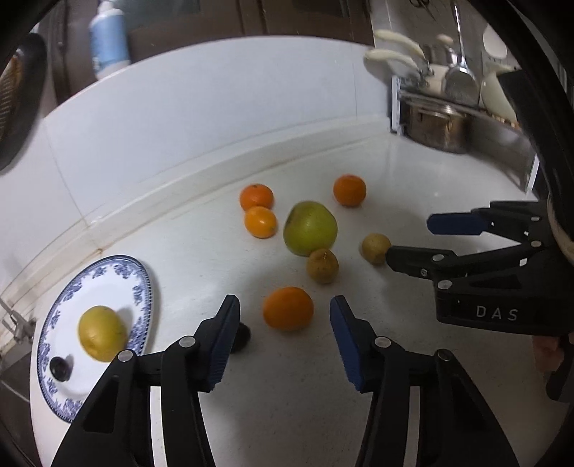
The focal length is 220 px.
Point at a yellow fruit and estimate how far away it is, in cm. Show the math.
Pixel: (321, 261)
Endpoints: (310, 254), (334, 278)
Size in the image = √((334 − 310)² + (278 − 254)²) = 34 px
Real size ≈ 2.7 cm
Distance = focal length × real size / size in the image = 220 × 2.7 / 34 = 17.5 cm
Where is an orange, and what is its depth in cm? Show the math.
Pixel: (287, 310)
Endpoints: (262, 308), (313, 308)
Size in the image = 313 − 262 = 51 px
Real size ≈ 3.4 cm
Distance = focal length × real size / size in the image = 220 × 3.4 / 51 = 14.7 cm
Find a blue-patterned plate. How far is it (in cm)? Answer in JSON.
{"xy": [116, 282], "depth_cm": 20.1}
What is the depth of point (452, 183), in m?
0.281
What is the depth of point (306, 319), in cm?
14.1
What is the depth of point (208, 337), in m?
0.079
